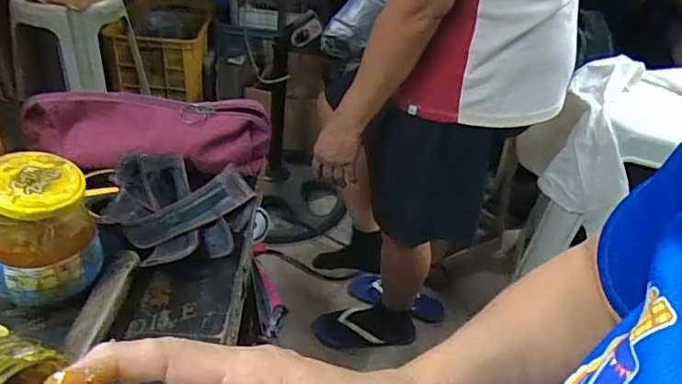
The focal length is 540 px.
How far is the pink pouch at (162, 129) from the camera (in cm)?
52.2
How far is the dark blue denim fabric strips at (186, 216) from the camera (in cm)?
45.9
